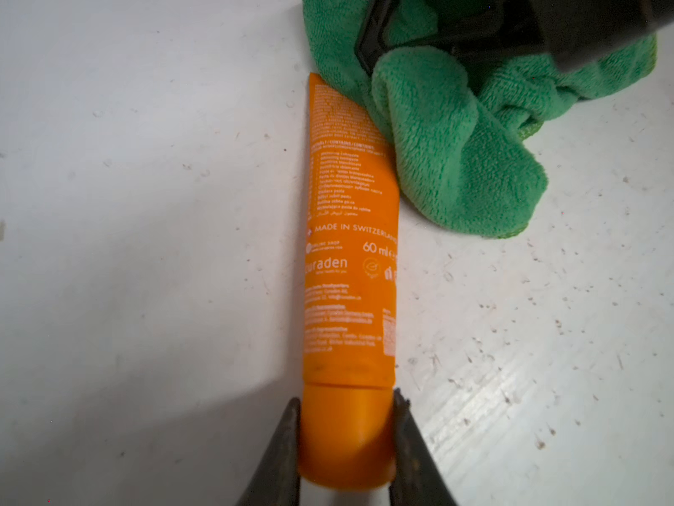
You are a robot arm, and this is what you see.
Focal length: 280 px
- Pixel column 113, row 270 is how far from the camera? A rough figure will do. Tell me briefly.
- It's roughly 11 centimetres from the lens.
- Report the depth value at pixel column 40, row 271. A rough figure will do. Tell me briefly.
- 10 centimetres from the camera.
- Estimate how far from the lens pixel column 127, row 360 is. A rough figure will do. Tell me briefly.
- Somewhere near 10 centimetres.
- How much distance separates the camera from pixel column 285, row 120? A rough figure will do. Tell me briefly.
- The camera is 13 centimetres from pixel column 285, row 120.
- What's the z-distance of pixel column 331, row 448 from the camera? A rough figure will do. Tell me briefly.
- 8 centimetres, roughly.
- How far from the camera would you say pixel column 70, row 41 is? A rough figure will do. Tell me briefly.
- Roughly 13 centimetres from the viewpoint.
- distance camera pixel column 11, row 154
A rough figure will do. Tell me briefly.
- It's 11 centimetres away.
